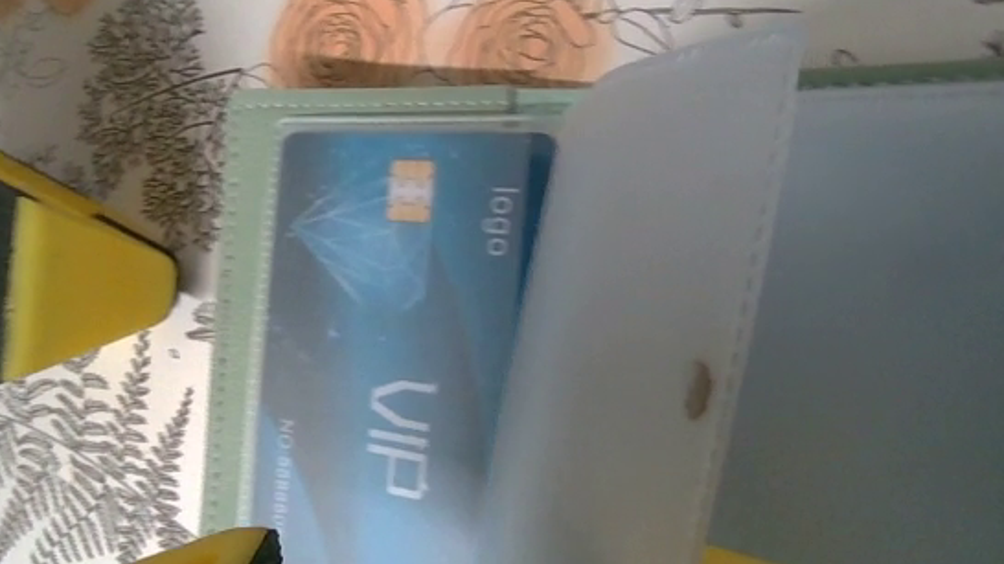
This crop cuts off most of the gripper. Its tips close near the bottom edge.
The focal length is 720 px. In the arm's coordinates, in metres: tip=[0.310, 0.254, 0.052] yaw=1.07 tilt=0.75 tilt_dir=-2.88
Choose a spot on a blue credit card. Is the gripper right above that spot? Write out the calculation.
Blue credit card: pixel (381, 377)
Going straight down, the gripper lands at: (505, 520)
Error right in the picture: about -0.025 m
Error up in the picture: about 0.022 m
Picture right, in the arm's axes = (cos(yaw), sin(yaw)) = (cos(1.07), sin(1.07)) = (0.480, 0.877)
Picture up, in the arm's axes = (-sin(yaw), cos(yaw)) = (-0.877, 0.480)
Move = error right * picture right + error up * picture up = -0.025 * (0.480, 0.877) + 0.022 * (-0.877, 0.480) = (-0.031, -0.011) m
Goal = tip + move = (0.310, 0.254) + (-0.031, -0.011) = (0.279, 0.243) m
Distance to move = sqrt((-0.031)^2 + (-0.011)^2) = 0.033 m
Lined up (within 0.02 m)? 0.033 >= 0.02, so no
